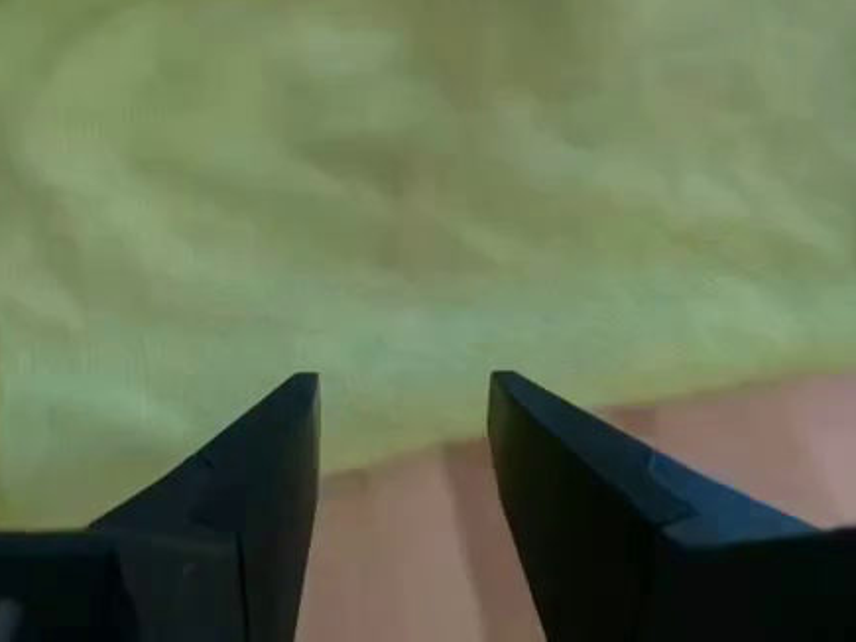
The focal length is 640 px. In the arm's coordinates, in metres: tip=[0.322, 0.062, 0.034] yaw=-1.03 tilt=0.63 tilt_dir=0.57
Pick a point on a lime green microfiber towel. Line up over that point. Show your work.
Lime green microfiber towel: at (394, 160)
Where the gripper would land: (394, 417)
Offset right in the picture ≈ 0.001 m
Offset up in the picture ≈ 0.066 m
Picture right, in the arm's axes = (cos(yaw), sin(yaw)) = (cos(-1.03), sin(-1.03)) = (0.515, -0.857)
Picture up, in the arm's axes = (-sin(yaw), cos(yaw)) = (0.857, 0.515)
Move = offset right × picture right + offset up × picture up = 0.001 × (0.515, -0.857) + 0.066 × (0.857, 0.515) = (0.057, 0.033) m
Target = tip + move = (0.322, 0.062) + (0.057, 0.033) = (0.379, 0.095) m
Length of the move = √(0.057² + 0.033²) = 0.066 m
Lined up before the move (within 0.02 m)? 0.066 ≥ 0.02, so no
